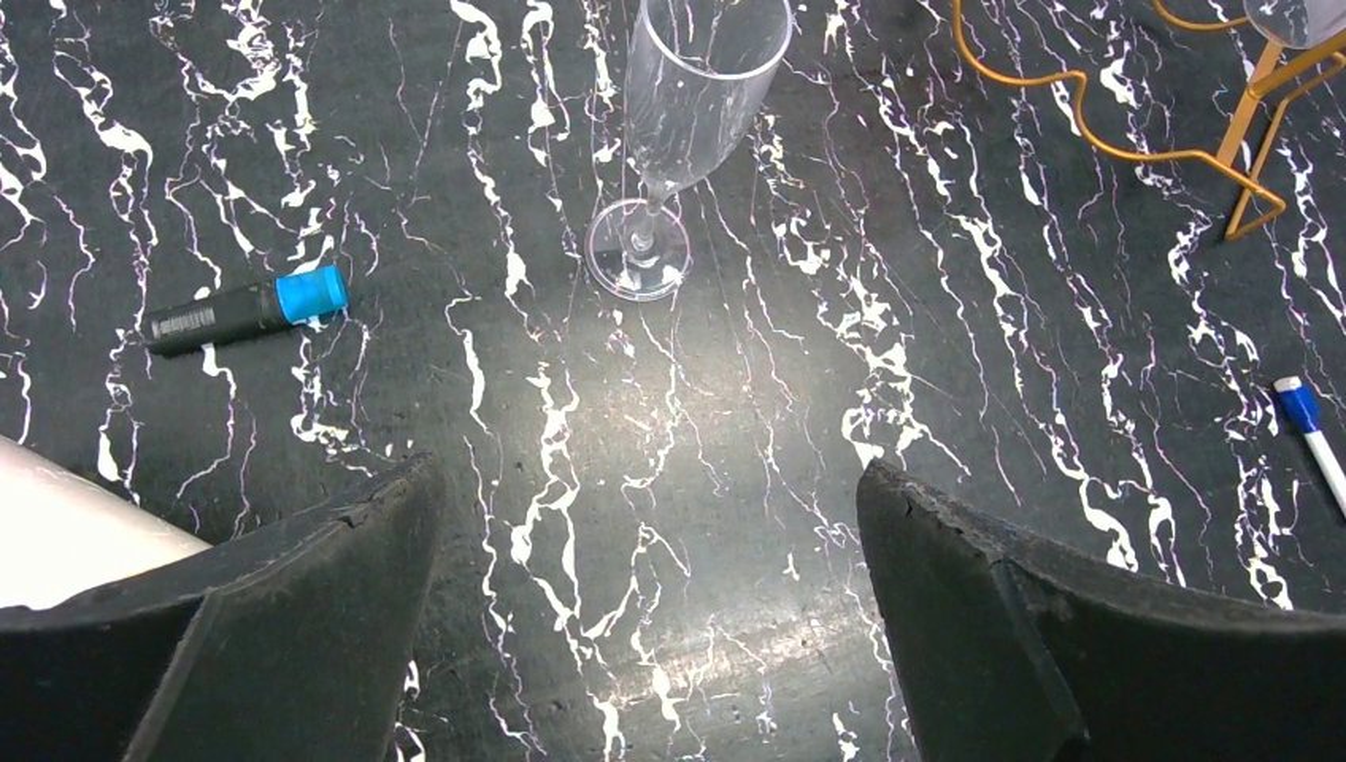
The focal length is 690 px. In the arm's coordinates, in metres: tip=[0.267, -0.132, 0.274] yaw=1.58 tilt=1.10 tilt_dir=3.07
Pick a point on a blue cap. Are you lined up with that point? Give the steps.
Blue cap: pixel (310, 292)
Going straight down, the gripper lands at: (583, 514)
Error right in the image: about -0.157 m
Error up in the image: about 0.120 m
Image right, in the arm's axes = (cos(yaw), sin(yaw)) = (cos(1.58), sin(1.58)) = (-0.009, 1.000)
Image up, in the arm's axes = (-sin(yaw), cos(yaw)) = (-1.000, -0.009)
Move = error right * image right + error up * image up = -0.157 * (-0.009, 1.000) + 0.120 * (-1.000, -0.009) = (-0.119, -0.158) m
Goal = tip + move = (0.267, -0.132) + (-0.119, -0.158) = (0.148, -0.290) m
Length of the move = sqrt((-0.119)^2 + (-0.158)^2) = 0.198 m
Lined up (within 0.02 m)? 0.198 >= 0.02, so no
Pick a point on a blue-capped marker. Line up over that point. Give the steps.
Blue-capped marker: pixel (240, 313)
Going straight down, the gripper lands at: (583, 514)
Error right in the image: about -0.193 m
Error up in the image: about 0.107 m
Image right, in the arm's axes = (cos(yaw), sin(yaw)) = (cos(1.58), sin(1.58)) = (-0.009, 1.000)
Image up, in the arm's axes = (-sin(yaw), cos(yaw)) = (-1.000, -0.009)
Move = error right * image right + error up * image up = -0.193 * (-0.009, 1.000) + 0.107 * (-1.000, -0.009) = (-0.105, -0.194) m
Goal = tip + move = (0.267, -0.132) + (-0.105, -0.194) = (0.162, -0.326) m
Length of the move = sqrt((-0.105)^2 + (-0.194)^2) = 0.221 m
Lined up to begin with (within 0.02 m)? 0.221 >= 0.02, so no
